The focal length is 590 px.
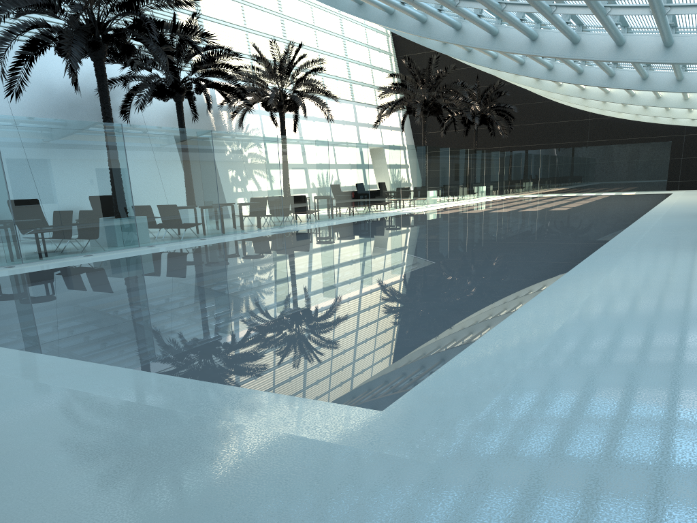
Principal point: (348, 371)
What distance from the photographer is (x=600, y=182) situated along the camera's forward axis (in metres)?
35.0

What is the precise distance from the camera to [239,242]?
46.9 ft

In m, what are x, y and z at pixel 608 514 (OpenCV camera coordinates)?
(0.98, 0.54, 2.25)

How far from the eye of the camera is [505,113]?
3597 centimetres

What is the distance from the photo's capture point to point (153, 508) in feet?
7.98

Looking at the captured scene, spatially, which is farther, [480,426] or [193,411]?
[193,411]

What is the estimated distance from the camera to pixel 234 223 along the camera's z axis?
16.4 metres

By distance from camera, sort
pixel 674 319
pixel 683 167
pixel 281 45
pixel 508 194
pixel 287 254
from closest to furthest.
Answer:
pixel 674 319, pixel 287 254, pixel 281 45, pixel 683 167, pixel 508 194

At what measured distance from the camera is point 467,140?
39.4 metres

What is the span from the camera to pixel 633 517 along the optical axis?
222 centimetres

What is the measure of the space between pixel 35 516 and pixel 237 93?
20.4 metres

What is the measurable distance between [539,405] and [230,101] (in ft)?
69.6

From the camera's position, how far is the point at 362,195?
73.2 feet

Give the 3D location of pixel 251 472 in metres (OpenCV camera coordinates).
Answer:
(-0.44, 0.46, 2.70)

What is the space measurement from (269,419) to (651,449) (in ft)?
6.39

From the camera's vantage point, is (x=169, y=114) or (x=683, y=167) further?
(x=683, y=167)

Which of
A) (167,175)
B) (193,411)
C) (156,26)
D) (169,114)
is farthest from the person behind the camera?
(169,114)

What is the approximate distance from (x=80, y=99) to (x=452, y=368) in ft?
65.7

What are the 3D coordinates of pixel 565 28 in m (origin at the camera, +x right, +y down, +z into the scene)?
(4.44, -7.02, 12.13)

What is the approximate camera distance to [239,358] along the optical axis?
466 centimetres

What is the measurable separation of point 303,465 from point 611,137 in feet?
127

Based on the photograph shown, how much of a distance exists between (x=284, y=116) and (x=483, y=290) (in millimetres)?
20393

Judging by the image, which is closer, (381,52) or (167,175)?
(167,175)
